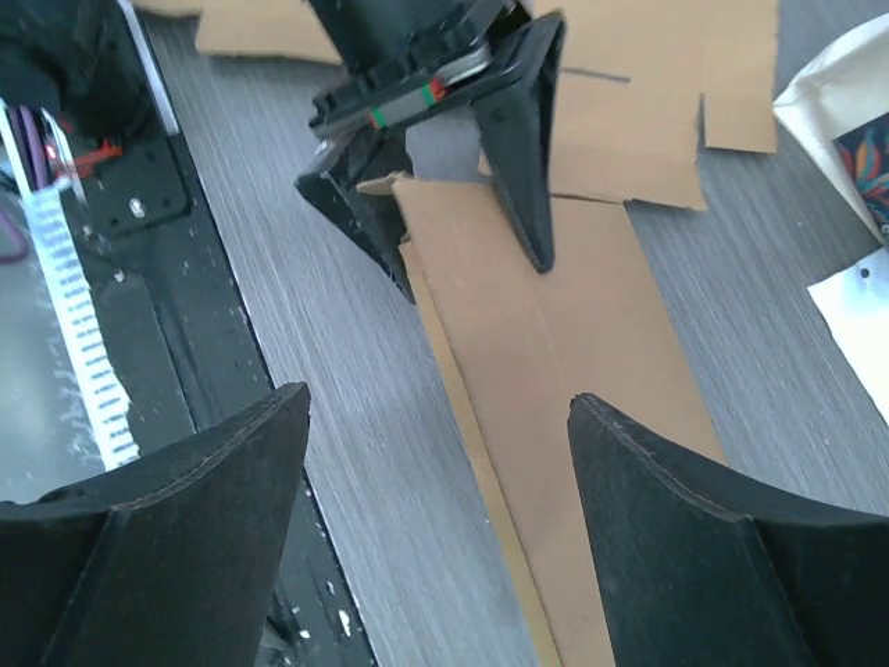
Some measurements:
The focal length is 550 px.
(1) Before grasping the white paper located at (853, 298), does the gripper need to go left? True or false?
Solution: False
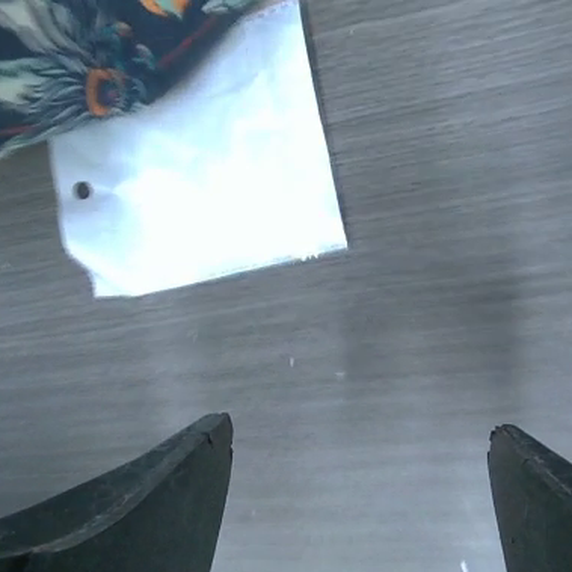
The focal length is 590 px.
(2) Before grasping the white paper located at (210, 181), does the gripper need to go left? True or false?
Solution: True
